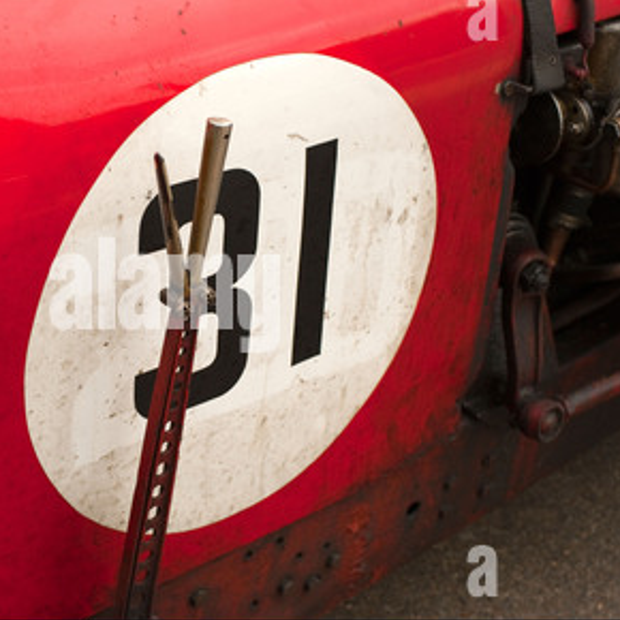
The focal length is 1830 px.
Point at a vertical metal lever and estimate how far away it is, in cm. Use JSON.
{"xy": [172, 383], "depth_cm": 144.0}
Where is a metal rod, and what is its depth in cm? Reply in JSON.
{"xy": [208, 193], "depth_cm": 136.3}
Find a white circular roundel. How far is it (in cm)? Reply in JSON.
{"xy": [270, 285], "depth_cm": 153.4}
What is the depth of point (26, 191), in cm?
136.6
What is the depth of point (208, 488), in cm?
158.2
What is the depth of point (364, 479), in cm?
174.5
